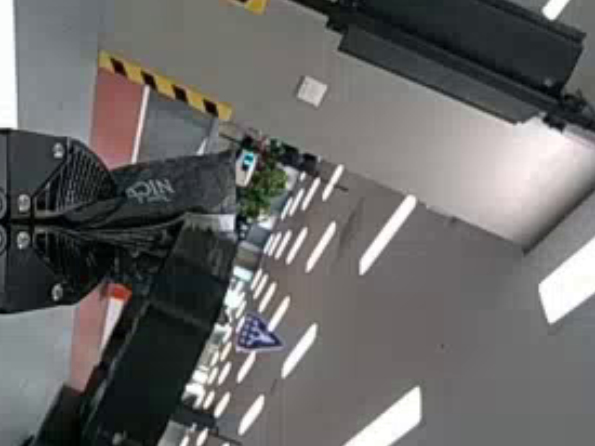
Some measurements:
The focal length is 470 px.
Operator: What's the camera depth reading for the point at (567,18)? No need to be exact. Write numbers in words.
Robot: Three hundred fifty-five centimetres
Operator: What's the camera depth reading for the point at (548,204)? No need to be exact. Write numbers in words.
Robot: Two hundred sixty centimetres
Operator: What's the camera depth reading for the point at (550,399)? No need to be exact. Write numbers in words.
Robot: Two hundred thirteen centimetres
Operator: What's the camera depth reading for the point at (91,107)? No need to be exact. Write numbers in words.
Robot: Two hundred ninety centimetres
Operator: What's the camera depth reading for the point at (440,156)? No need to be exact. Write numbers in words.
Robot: Two hundred fifty-four centimetres
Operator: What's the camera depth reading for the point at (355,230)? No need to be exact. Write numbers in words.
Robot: Five hundred thirty-seven centimetres
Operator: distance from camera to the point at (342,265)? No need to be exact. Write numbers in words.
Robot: Five hundred thirty-eight centimetres
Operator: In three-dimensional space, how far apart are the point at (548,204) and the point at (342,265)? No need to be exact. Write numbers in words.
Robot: Two hundred ninety-five centimetres
